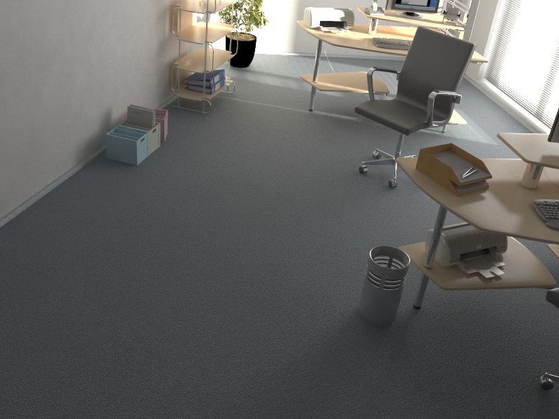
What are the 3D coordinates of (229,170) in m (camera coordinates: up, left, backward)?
(0.29, 0.37, -4.58)

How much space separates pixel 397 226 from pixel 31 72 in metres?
2.47

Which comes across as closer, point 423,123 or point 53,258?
point 53,258

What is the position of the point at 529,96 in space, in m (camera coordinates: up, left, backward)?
(1.11, -2.45, -6.03)

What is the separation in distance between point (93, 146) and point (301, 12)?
3.42 m

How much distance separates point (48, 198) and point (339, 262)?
190 centimetres

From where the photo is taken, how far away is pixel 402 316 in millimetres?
3342

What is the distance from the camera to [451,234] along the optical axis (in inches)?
129

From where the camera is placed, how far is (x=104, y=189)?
417 cm

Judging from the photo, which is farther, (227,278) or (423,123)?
(423,123)

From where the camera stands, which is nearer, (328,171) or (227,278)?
(227,278)

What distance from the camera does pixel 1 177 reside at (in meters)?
3.62

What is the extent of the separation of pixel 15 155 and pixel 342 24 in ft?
10.3

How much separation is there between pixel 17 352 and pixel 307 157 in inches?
107

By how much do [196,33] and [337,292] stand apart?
115 inches

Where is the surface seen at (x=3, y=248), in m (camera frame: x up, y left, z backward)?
(-0.22, 1.55, -3.51)

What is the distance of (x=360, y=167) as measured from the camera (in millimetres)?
4737

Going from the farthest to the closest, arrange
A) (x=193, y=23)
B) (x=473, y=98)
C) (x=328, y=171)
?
1. (x=473, y=98)
2. (x=193, y=23)
3. (x=328, y=171)

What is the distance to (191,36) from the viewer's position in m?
5.23

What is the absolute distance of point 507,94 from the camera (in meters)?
6.41

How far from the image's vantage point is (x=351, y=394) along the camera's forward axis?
2838 mm

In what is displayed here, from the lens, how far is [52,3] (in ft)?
12.1

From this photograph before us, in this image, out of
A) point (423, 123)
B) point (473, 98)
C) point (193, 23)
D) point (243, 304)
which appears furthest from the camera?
point (473, 98)
